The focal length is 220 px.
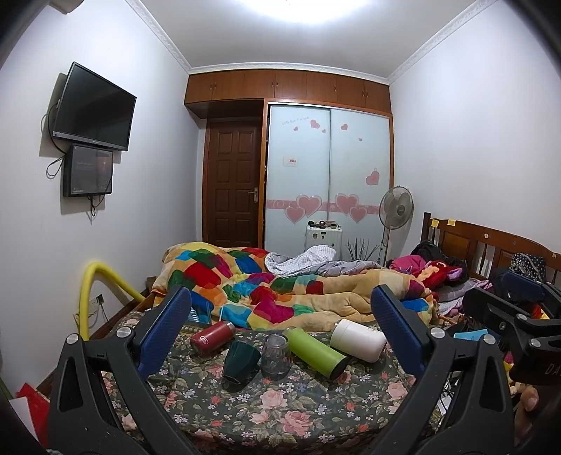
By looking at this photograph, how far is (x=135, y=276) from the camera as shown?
148.5 cm

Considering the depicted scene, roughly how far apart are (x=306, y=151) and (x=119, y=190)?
1.881 m

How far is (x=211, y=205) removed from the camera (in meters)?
2.959

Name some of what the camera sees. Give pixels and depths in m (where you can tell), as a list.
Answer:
- dark green cup (241, 359): 0.388 m
- desk (281, 413)

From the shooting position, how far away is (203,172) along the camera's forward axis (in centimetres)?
287.4

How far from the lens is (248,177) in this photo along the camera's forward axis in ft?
9.490

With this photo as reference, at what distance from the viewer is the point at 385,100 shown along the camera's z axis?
2126 mm

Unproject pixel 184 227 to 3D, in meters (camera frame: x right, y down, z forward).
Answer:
(-1.237, 0.023, 2.578)

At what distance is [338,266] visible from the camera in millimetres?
1059

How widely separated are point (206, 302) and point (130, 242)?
1.171 m

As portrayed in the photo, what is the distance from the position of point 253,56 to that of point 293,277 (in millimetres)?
2344

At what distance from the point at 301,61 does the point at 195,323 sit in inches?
104.49

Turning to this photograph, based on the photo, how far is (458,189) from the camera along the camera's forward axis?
3.840 ft

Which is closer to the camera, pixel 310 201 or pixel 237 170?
pixel 310 201

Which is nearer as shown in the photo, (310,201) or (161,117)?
(161,117)

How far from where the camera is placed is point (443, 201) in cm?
138.4

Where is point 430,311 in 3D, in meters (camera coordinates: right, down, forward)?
(0.664, 0.383, 0.735)

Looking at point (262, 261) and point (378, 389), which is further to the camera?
point (262, 261)
